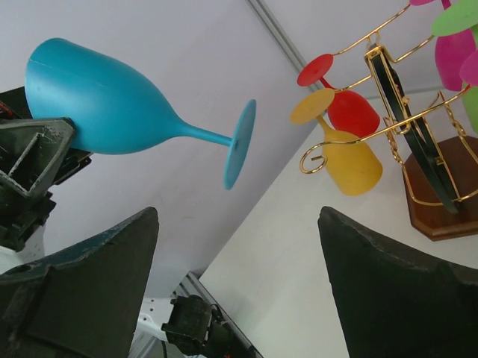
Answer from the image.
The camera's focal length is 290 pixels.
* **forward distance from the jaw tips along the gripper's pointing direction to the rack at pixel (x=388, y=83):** 215 mm
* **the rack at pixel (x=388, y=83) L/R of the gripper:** Right
